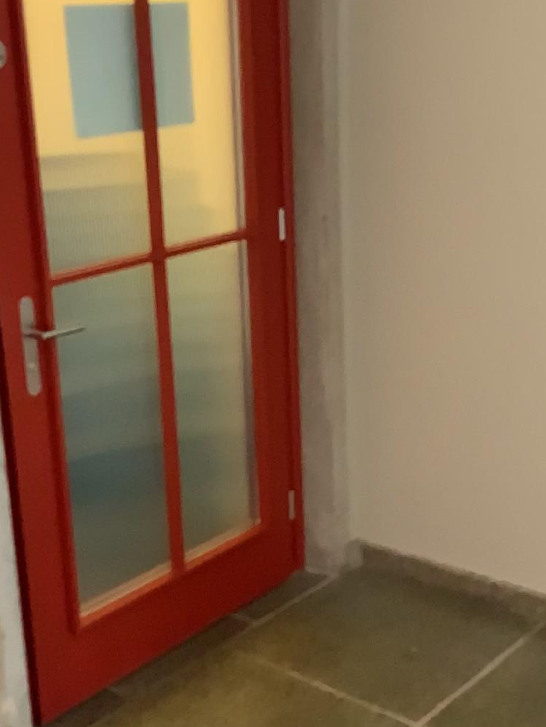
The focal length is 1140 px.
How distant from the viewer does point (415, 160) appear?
3238mm

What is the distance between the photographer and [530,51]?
9.66 feet

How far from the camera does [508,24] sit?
2.96m

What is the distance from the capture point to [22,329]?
255 centimetres

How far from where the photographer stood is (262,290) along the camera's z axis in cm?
326

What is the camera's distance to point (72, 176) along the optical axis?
266cm

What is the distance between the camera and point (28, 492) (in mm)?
2650

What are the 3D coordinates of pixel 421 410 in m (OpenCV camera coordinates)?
(0.44, 0.14, 3.42)

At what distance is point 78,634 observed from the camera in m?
2.86

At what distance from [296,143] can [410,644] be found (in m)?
1.45

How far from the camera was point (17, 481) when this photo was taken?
2.61 meters

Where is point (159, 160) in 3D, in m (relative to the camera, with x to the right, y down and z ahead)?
(-0.33, -0.59, 3.32)

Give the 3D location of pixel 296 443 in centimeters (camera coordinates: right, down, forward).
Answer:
(7, 24, 347)

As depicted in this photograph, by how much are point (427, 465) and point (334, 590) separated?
1.56 ft
